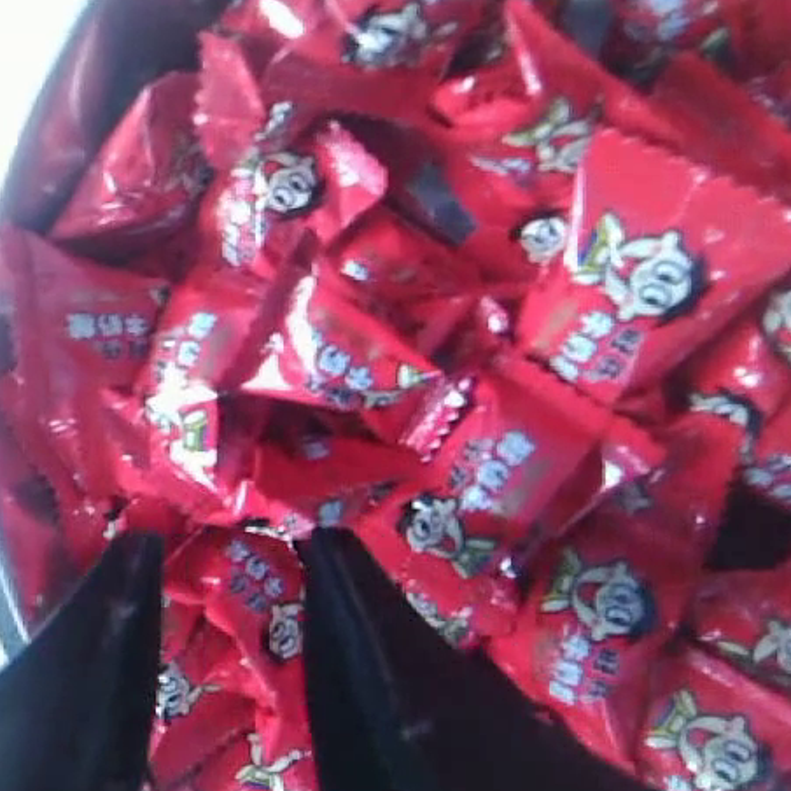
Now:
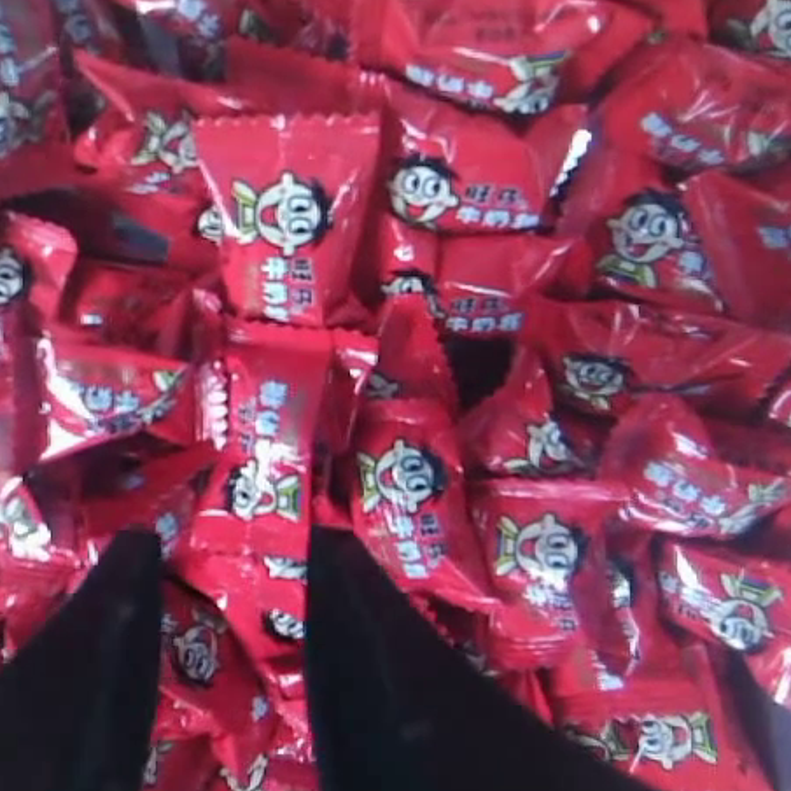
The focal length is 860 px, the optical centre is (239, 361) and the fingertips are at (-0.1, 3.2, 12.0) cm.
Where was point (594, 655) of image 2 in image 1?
out of view
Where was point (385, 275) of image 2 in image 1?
[708, 386]
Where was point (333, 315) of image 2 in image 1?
[627, 402]
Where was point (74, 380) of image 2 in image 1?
[318, 330]
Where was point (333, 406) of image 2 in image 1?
[567, 490]
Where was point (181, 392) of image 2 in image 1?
[414, 394]
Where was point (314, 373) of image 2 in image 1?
[570, 450]
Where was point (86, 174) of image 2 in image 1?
[436, 122]
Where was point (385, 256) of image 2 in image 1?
[721, 366]
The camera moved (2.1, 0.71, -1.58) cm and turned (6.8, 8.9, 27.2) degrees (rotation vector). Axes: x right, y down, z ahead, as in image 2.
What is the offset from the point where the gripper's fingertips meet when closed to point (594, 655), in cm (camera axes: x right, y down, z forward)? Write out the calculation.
In image 1: out of view, so can't triangulate
Estimated depth ≈ 16.7 cm
Right of the camera = (x − centre x) × depth / focal length = (594 − 239) × 16.7 / 860 = 6.9 cm
Down from the camera = (y − centre y) × depth / focal length = (655 − 361) × 16.7 / 860 = 5.7 cm
Offset = (right, down, depth) − fingertips = (6.9, 5.7, 16.7) − (-0.1, 3.2, 12.0) = (7.0, 2.5, 4.7) cm
Between the fingers? no
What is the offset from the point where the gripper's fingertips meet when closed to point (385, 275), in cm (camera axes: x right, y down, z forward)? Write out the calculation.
In image 1: (708, 386)
Lens distortion: small
Corrected for the turn = (708, 386) rotated by (-6.8, -8.9, -27.2) degrees = (536, 307)
Parallax in x = 536 − 385 = 151 px
Pixels from centre = 536 − 239 = 297 px
Depth = (focal length × move right − pixels from centre × move ahead) / parallax = (860 × 2.1 − 297 × (-1.58)) / 151 = (1806 − (-469.26)) / 151 = 2275.26 / 151 = 15.1 cm
Right of the camera = (x − centre x) × depth / focal length = (385 − 239) × 15.1 / 860 = 2.6 cm
Down from the camera = (y − centre y) × depth / focal length = (275 − 361) × 15.1 / 860 = -1.5 cm
Offset = (right, down, depth) − fingertips = (2.6, -1.5, 15.1) − (-0.1, 3.2, 12.0) = (2.7, -4.7, 3.1) cm
Between the fingers? no
